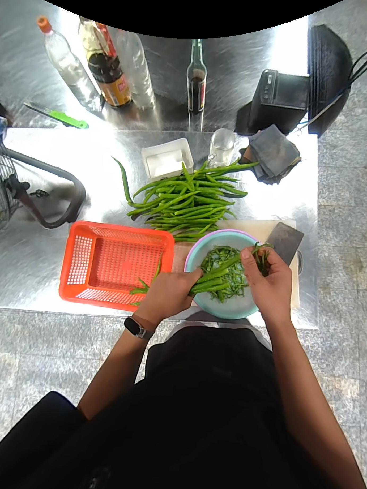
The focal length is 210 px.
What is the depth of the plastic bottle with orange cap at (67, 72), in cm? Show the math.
Edge pixels: (37, 18), (99, 115)
Physical size ≈ 41.1 cm
Size in the image = √((99 − 37)² + (115 − 18)²) = 115 px
Depth = focal length × physical size ÷ size in the image = 210 × 41.1 ÷ 115 = 75.1 cm
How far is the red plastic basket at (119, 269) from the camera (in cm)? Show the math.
Edge pixels: (64, 250), (172, 267)
Physical size ≈ 36.8 cm
Size in the image = √((172 − 64)² + (267 − 250)²) = 109 px
Depth = focal length × physical size ÷ size in the image = 210 × 36.8 ÷ 109 = 70.9 cm
